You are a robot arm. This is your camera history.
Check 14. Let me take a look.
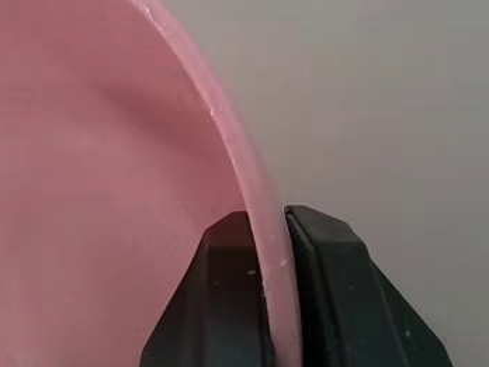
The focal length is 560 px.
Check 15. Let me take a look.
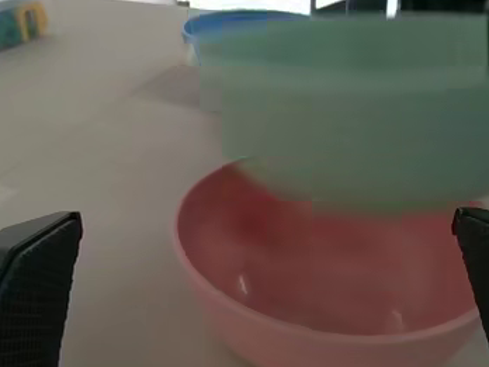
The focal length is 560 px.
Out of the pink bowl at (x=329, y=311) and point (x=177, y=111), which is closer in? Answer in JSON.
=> {"estimate": "pink bowl at (x=329, y=311)"}
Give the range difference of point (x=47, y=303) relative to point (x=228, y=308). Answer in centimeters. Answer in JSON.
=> {"estimate_cm": -11.1}
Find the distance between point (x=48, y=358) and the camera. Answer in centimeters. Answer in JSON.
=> {"estimate_cm": 8.2}
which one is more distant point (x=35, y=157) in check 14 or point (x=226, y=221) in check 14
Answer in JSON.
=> {"estimate": "point (x=35, y=157) in check 14"}
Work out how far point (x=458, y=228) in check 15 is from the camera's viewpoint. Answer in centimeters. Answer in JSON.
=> {"estimate_cm": 10.6}
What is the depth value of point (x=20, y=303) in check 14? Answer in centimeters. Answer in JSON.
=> {"estimate_cm": 13.3}
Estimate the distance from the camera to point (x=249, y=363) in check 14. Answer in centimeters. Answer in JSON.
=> {"estimate_cm": 6.0}
